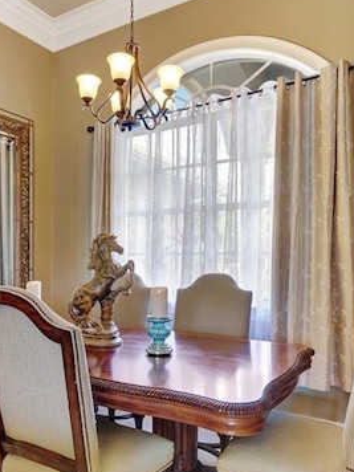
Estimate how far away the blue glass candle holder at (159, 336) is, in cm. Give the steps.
Endpoints: (159, 316), (159, 357)
Physical size ≈ 18.0 cm
Apparent size = 357 - 316 = 41 px
Focal length ≈ 430 px
Distance from the camera = focal length * physical size / apparent size = 430 * 18.0 / 41 = 188.8 cm
